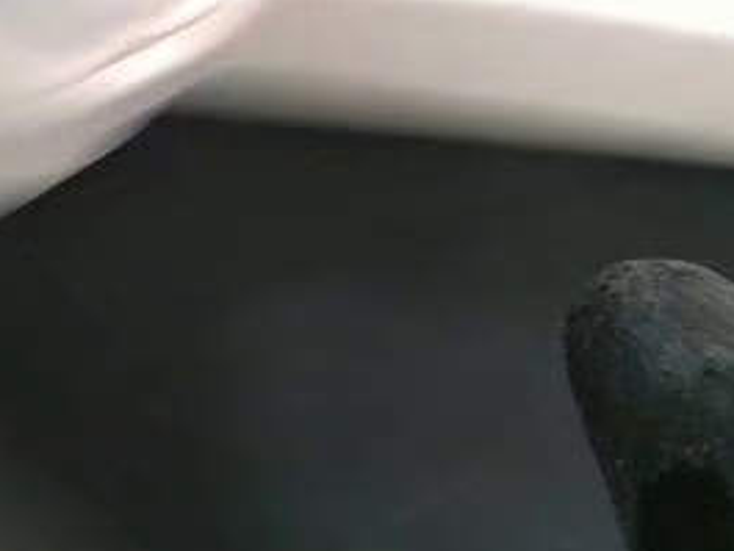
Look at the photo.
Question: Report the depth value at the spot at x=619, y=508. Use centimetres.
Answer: The spot at x=619, y=508 sits about 9.4 cm away.

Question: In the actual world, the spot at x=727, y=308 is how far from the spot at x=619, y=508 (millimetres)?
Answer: Around 20 mm, point to point.

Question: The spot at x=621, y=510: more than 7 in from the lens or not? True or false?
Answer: false

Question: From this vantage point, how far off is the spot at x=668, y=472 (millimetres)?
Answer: Depth: 84 mm.

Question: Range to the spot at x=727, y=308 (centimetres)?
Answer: It's about 8.5 cm away.

